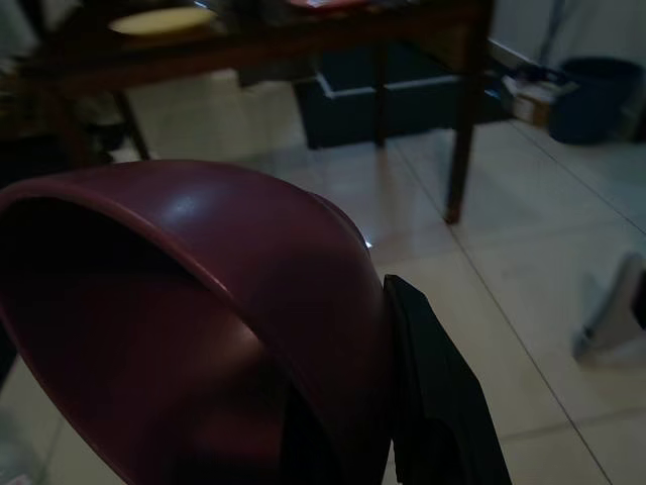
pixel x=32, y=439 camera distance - 88.4 centimeters
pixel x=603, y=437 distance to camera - 79.6 centimeters
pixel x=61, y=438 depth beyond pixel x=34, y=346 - 77.6 centimeters
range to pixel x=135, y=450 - 12.2 centimeters
